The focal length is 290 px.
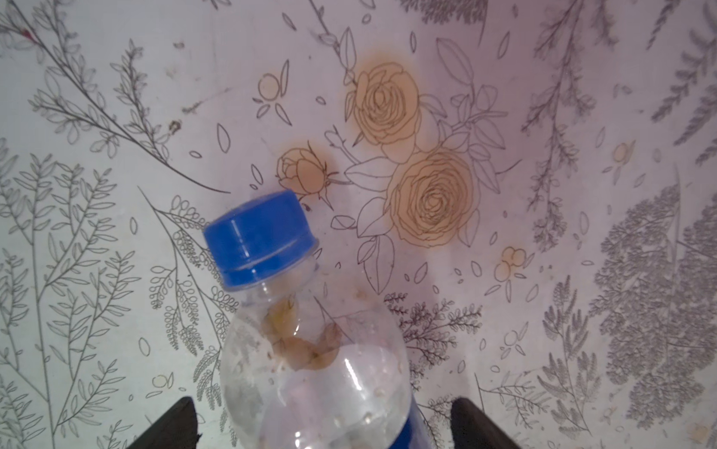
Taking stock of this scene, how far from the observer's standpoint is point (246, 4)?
98mm

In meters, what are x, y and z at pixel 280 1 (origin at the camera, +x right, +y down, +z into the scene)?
(-0.027, -0.069, 0.100)

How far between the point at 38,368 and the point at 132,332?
0.038 metres

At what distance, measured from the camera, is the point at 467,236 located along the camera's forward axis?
138mm

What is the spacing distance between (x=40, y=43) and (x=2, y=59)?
12 mm

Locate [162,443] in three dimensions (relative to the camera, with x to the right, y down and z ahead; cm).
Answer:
(-5.0, 5.2, 6.4)

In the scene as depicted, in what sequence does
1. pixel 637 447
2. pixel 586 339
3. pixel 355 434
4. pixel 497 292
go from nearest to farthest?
pixel 355 434
pixel 497 292
pixel 586 339
pixel 637 447

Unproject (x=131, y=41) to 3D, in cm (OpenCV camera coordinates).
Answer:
(-7.3, -5.5, 9.0)

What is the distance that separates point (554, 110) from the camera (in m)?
0.137

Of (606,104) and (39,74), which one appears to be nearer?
(39,74)

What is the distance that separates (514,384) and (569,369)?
0.115 ft

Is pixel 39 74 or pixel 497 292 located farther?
pixel 497 292

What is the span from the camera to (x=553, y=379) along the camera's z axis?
6.74 inches

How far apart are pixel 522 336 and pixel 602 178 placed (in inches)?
3.15

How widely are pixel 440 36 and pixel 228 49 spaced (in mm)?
78

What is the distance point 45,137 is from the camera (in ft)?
0.284

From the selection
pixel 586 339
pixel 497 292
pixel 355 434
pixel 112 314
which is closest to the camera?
pixel 355 434

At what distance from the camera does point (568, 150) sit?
0.143 metres

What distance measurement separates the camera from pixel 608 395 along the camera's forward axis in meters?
0.186

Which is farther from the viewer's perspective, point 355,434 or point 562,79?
point 562,79

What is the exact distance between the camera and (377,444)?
0.078 metres

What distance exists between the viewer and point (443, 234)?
0.440 feet

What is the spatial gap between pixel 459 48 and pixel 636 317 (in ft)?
0.563
